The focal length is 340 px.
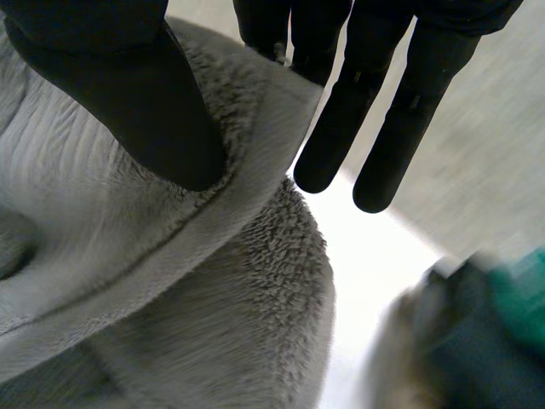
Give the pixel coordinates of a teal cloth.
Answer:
(529, 298)

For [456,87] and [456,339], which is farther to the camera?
[456,87]

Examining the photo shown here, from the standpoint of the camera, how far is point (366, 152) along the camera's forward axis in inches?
22.95

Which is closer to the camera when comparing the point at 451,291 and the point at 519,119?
the point at 451,291

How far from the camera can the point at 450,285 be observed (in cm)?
27.6

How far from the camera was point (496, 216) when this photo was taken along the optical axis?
522mm

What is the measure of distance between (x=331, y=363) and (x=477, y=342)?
4.72 inches

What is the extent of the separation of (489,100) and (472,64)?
0.059 metres

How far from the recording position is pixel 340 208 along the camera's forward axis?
492 mm

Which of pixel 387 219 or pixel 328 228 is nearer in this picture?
pixel 328 228

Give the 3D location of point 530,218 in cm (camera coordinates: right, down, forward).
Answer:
(39.5, 2.6, 50.4)

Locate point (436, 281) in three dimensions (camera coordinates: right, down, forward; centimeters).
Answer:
(14.8, 7.1, 29.5)

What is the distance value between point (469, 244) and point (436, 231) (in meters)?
0.054

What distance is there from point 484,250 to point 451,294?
359 mm

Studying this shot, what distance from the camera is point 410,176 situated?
562mm

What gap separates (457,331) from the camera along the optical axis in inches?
6.72

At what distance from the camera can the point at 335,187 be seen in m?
0.546

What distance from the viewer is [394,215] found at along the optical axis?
0.591m
